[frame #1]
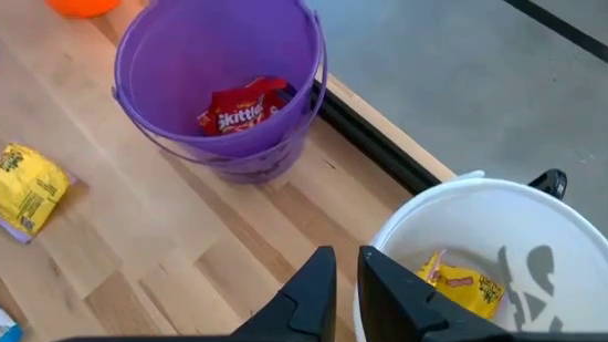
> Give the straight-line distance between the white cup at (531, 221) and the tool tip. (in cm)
Looks like 16.8 centimeters.
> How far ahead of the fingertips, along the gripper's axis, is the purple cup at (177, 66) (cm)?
Looks like 23.3 centimeters.
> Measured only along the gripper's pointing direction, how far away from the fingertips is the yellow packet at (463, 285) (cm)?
14.5 centimeters in the pointing direction.
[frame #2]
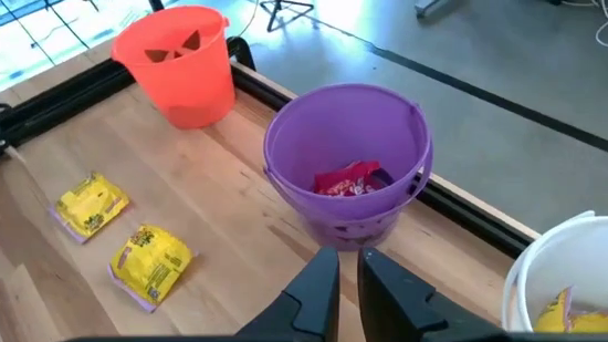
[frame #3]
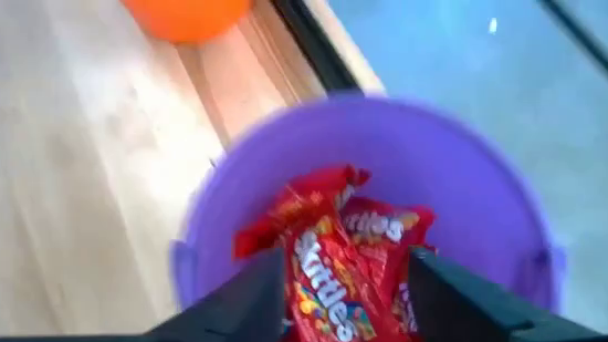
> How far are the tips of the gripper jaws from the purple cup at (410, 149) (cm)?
I'd put it at 7.5 centimeters.
